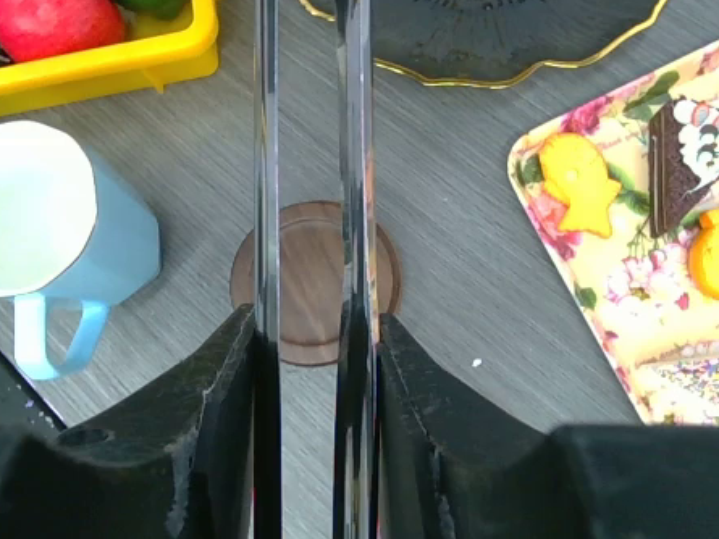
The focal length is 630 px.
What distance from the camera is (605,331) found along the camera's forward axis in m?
0.35

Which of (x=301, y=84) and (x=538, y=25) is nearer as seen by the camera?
(x=538, y=25)

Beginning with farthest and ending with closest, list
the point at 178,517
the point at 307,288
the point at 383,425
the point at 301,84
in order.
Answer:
the point at 301,84
the point at 307,288
the point at 383,425
the point at 178,517

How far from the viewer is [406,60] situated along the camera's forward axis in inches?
13.99

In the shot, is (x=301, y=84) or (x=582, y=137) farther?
(x=301, y=84)

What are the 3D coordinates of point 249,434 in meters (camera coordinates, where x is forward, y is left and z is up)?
(0.116, 0.020, -0.030)

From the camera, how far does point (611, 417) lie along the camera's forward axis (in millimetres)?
347

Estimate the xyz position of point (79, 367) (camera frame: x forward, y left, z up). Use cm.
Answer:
(30.7, 13.8, -4.8)

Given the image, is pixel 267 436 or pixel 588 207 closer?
pixel 267 436

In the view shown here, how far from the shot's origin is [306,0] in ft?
1.18

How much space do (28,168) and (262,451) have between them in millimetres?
249

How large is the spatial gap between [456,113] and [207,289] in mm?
183

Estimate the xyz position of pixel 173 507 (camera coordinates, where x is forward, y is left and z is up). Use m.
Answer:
(0.060, 0.018, -0.023)

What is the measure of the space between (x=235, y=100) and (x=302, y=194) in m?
0.08

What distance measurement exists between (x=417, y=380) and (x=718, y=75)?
1.187 feet

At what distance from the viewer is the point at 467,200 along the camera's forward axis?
1.224 feet

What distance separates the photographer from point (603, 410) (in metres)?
0.35

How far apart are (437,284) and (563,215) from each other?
8.0 cm

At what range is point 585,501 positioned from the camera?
0.03 meters

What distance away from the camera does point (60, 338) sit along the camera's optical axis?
0.38 meters

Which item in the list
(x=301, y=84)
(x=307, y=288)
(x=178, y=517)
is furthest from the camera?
(x=301, y=84)

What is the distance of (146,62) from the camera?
1.125 ft

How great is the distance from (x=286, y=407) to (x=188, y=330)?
0.244 ft
